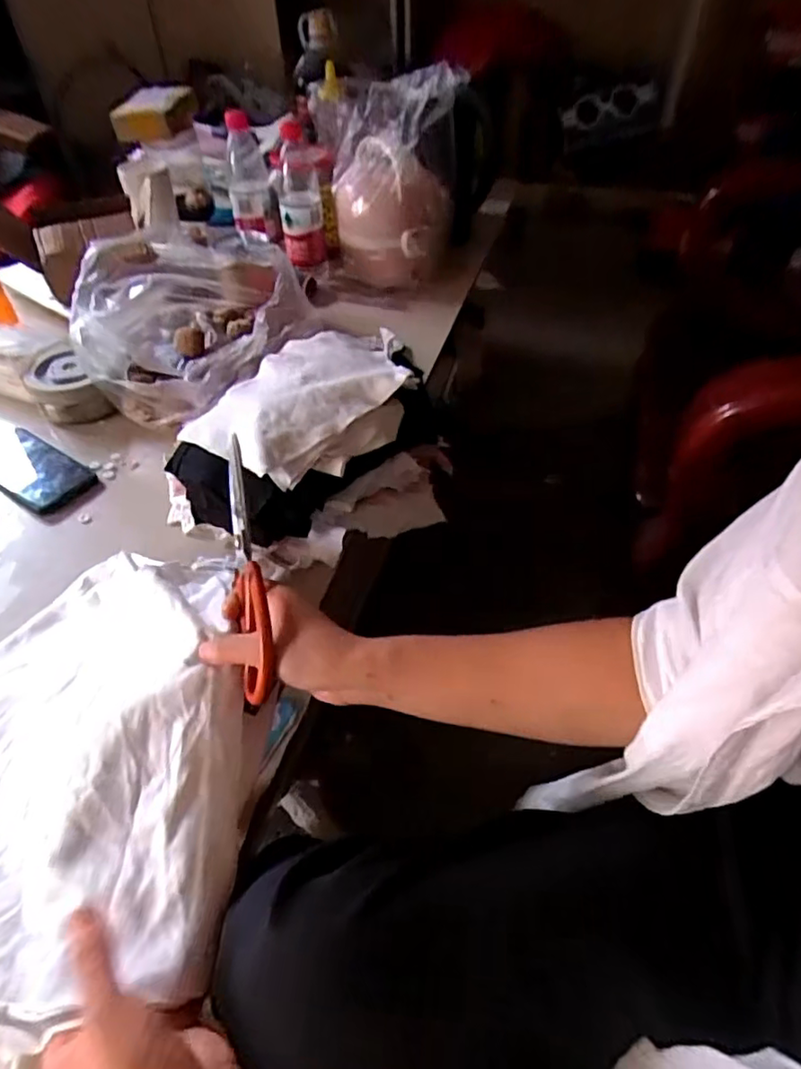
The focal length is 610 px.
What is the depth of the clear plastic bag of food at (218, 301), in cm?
75.8
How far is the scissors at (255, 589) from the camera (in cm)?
44.5
